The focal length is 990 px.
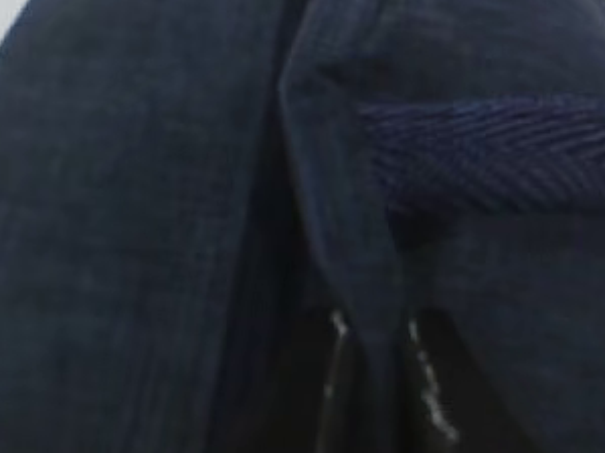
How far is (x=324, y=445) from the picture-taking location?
8.7 cm

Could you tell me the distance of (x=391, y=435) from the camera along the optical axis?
9.6cm

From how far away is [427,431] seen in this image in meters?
0.09

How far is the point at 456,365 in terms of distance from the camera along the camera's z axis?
10.3cm
